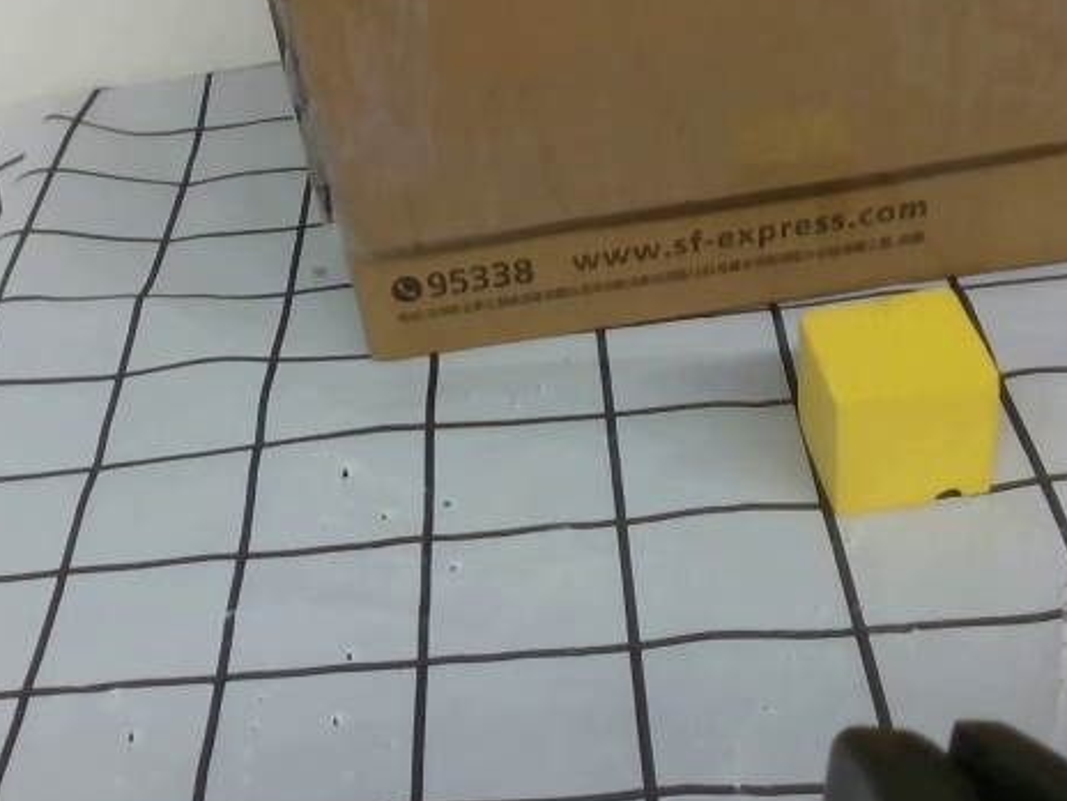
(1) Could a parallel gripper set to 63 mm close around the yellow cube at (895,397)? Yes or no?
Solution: yes
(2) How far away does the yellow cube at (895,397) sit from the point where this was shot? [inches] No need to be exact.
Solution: About 12 in.
